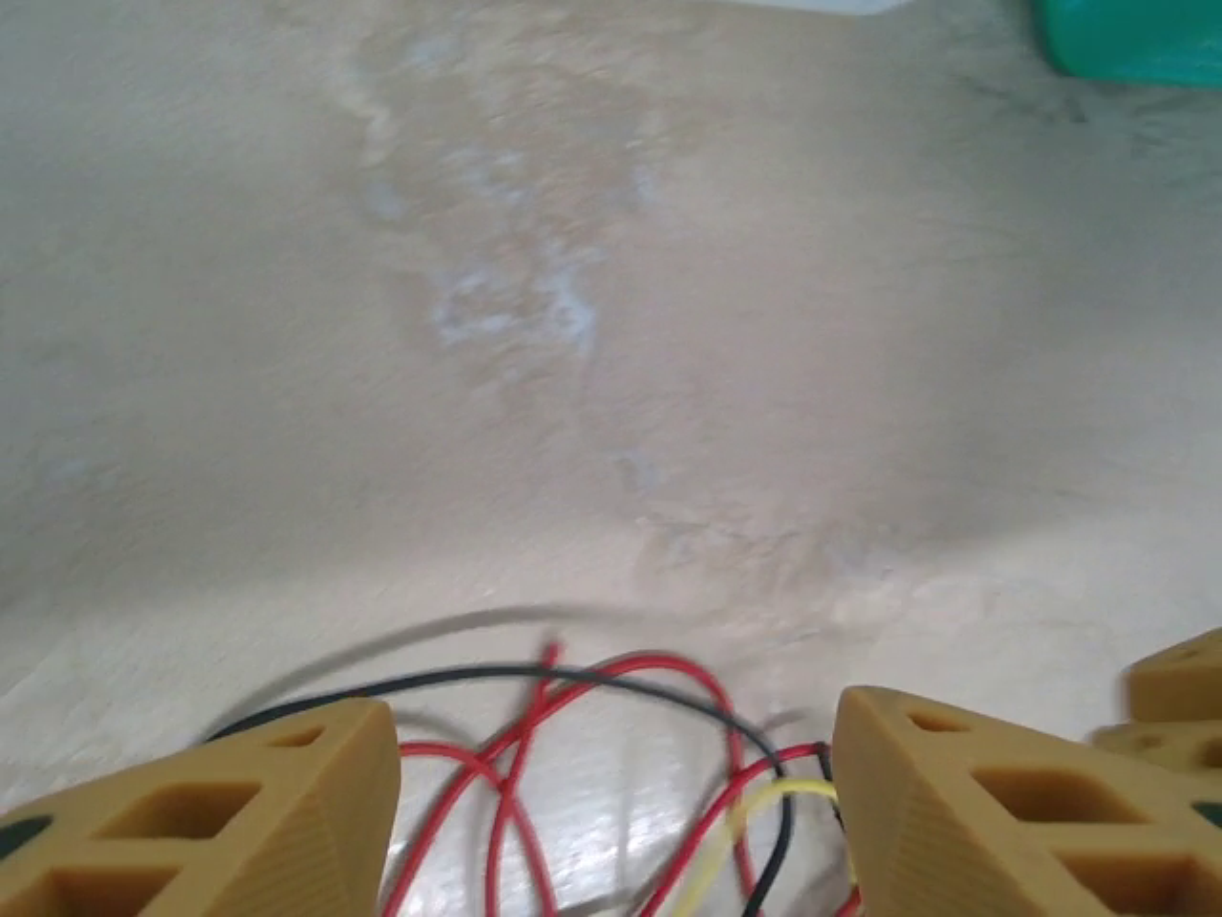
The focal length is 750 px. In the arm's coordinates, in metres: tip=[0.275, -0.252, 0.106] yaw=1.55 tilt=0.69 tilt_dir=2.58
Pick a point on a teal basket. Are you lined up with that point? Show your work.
Teal basket: at (1096, 39)
Spot straight below the gripper: (460, 641)
Gap right in the picture ≈ 0.207 m
Gap up in the picture ≈ 0.195 m
Picture right, in the arm's axes = (cos(yaw), sin(yaw)) = (cos(1.55), sin(1.55)) = (0.021, 1.000)
Picture up, in the arm's axes = (-sin(yaw), cos(yaw)) = (-1.000, 0.021)
Move = gap right × picture right + gap up × picture up = 0.207 × (0.021, 1.000) + 0.195 × (-1.000, 0.021) = (-0.191, 0.211) m
Goal = tip + move = (0.275, -0.252) + (-0.191, 0.211) = (0.084, -0.041) m
Length of the move = √((-0.191)² + 0.211²) = 0.285 m
Lined up (within 0.02 m)? 0.285 ≥ 0.02, so no
